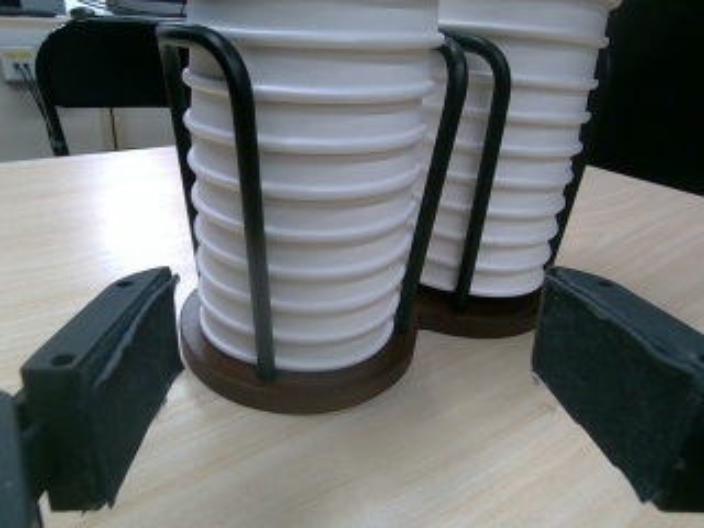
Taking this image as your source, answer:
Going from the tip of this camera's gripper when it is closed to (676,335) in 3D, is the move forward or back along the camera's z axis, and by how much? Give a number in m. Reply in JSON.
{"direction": "back", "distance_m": 0.035}

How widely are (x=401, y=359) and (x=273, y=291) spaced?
65 millimetres

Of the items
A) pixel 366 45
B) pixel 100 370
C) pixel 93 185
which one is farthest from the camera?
pixel 93 185

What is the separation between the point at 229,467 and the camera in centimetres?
15.4

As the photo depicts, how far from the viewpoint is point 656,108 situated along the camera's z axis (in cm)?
77.1

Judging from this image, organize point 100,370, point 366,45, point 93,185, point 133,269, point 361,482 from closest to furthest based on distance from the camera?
point 100,370 < point 366,45 < point 361,482 < point 133,269 < point 93,185

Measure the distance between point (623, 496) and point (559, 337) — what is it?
0.104 metres

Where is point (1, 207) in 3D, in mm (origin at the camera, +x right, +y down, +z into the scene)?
(-251, -40, 315)

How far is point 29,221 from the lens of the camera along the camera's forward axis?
301 mm

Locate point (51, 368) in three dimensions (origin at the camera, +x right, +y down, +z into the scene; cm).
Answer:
(-4.1, 1.4, 6.1)

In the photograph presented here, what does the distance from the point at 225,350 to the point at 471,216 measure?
11.9cm

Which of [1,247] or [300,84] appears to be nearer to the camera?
[300,84]

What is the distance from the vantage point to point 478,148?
20.4 centimetres

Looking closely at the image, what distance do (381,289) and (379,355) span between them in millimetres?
32

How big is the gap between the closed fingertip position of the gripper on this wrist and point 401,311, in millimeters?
97

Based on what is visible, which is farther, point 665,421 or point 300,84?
point 300,84

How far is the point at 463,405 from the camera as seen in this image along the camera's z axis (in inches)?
7.61

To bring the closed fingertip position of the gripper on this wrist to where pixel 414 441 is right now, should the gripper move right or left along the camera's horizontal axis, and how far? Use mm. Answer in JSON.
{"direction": "right", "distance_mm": 22}

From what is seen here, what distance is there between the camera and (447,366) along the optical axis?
0.214m

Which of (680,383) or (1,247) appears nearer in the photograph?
(680,383)

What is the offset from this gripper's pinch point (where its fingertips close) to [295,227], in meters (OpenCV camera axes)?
(-0.018, -0.018, 0.040)

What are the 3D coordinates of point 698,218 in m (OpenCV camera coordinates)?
(0.281, -0.037, 0.415)

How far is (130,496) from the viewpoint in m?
0.140

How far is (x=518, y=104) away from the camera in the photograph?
7.74 inches

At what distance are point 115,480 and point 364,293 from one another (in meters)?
0.116

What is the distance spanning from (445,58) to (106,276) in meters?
0.202

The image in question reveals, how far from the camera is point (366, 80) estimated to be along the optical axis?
13.6 cm
